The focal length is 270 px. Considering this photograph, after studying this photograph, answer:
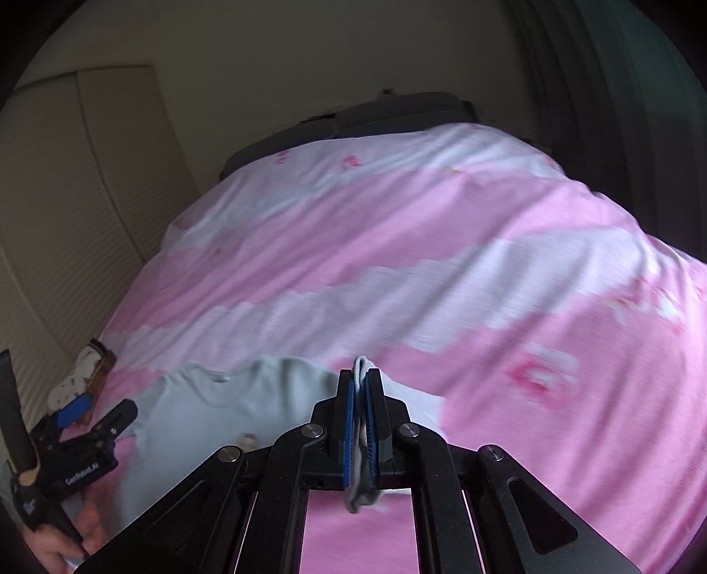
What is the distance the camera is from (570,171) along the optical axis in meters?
1.277

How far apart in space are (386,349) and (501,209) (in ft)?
0.959

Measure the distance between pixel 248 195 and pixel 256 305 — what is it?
0.455 metres

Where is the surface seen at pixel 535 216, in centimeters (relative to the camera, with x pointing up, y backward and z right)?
(13.2, -33.4, 27.1)

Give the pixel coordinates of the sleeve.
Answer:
[363, 423]

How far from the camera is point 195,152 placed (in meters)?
1.798

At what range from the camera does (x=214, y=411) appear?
0.322 metres

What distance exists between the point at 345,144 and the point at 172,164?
1954 mm

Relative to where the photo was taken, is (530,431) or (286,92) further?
(286,92)

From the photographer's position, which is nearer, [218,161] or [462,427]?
[462,427]

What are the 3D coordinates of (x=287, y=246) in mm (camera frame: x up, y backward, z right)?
(111, -512, -136)

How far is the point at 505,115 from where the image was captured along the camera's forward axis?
151.4cm

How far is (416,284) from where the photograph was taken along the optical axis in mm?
340

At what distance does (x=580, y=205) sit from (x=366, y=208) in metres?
0.411

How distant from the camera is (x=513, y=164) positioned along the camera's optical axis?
479mm

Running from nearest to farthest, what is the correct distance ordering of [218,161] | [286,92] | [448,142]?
[448,142], [286,92], [218,161]

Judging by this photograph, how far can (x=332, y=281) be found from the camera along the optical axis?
0.401 m

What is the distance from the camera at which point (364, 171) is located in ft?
1.768
